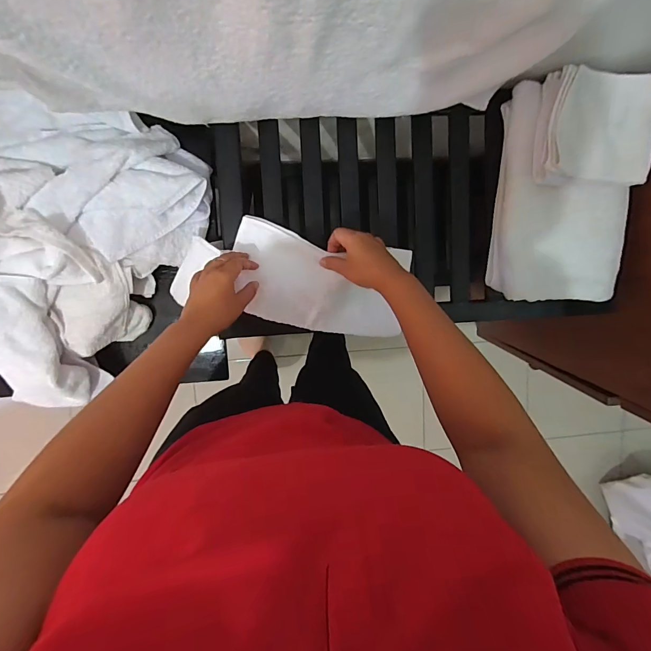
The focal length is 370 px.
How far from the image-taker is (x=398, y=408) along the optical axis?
68.9 cm

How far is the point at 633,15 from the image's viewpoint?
1.615 feet

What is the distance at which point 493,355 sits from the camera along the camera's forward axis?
1.379m

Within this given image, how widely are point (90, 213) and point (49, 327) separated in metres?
0.181

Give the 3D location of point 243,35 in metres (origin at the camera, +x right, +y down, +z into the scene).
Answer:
(-0.076, -0.270, 0.316)

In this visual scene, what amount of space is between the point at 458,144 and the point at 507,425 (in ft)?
1.561

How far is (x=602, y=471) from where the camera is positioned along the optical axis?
55.79 inches

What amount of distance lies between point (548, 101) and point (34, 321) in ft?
2.711

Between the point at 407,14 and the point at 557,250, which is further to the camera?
the point at 557,250

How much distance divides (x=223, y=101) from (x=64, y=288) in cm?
37.2

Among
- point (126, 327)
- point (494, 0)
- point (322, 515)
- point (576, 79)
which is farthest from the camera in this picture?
point (126, 327)

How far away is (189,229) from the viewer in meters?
0.629

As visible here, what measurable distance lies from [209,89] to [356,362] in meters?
0.757

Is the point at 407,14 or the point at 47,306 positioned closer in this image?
the point at 407,14

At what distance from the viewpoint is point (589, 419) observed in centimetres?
141.0

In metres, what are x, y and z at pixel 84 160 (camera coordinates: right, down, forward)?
(-0.354, -0.246, 0.526)

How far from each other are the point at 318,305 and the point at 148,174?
0.329 metres

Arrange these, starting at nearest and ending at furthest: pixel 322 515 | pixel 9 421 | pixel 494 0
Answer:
1. pixel 322 515
2. pixel 494 0
3. pixel 9 421

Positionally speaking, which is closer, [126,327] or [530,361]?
[126,327]

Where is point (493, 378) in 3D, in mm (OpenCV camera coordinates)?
(176, 52, 389)

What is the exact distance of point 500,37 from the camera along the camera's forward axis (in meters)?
0.353

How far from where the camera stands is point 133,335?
2.133ft

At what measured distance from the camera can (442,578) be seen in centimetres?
19.5
